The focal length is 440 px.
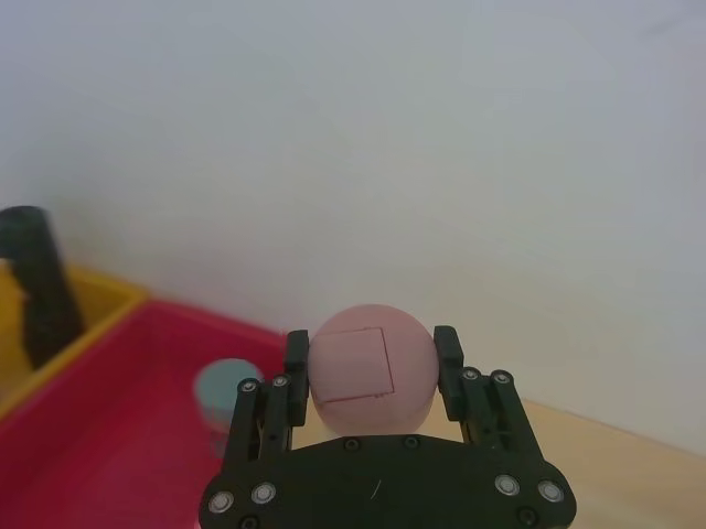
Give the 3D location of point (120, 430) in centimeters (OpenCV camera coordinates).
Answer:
(-20.6, 14.6, 37.8)

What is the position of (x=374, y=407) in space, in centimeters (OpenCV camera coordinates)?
(0.7, 5.1, 15.5)

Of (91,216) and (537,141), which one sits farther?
(91,216)

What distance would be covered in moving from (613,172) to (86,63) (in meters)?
0.378

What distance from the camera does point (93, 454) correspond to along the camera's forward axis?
0.359 meters

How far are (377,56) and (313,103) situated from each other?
54 millimetres

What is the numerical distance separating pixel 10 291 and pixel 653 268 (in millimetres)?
552

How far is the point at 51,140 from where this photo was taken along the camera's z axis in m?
0.389

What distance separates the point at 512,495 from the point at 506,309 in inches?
8.80

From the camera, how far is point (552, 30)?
0.213 m

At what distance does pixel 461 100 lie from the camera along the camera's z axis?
9.82 inches

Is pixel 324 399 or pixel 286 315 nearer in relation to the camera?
pixel 324 399

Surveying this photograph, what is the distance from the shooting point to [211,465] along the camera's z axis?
35.7cm

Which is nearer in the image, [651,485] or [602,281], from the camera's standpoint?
[602,281]

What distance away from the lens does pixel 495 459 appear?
4.27 inches

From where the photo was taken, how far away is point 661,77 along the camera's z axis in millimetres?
204

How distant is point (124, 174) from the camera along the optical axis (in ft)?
1.261

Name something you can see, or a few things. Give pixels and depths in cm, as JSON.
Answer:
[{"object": "pink-lidded jar", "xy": [371, 375], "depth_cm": 15.8}]
